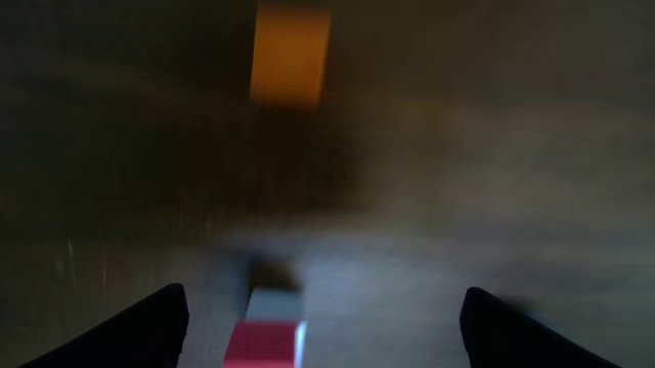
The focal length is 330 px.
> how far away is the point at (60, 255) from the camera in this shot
Close to 155 millimetres.
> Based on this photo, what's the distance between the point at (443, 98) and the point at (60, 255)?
Roughly 194 millimetres in a straight line.
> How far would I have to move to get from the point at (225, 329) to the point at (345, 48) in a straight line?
Estimated: 147 millimetres.
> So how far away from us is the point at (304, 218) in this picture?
159 millimetres, roughly.
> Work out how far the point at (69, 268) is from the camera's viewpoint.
Roughly 156 millimetres from the viewpoint.
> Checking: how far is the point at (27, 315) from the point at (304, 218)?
Best guess: 142 millimetres.
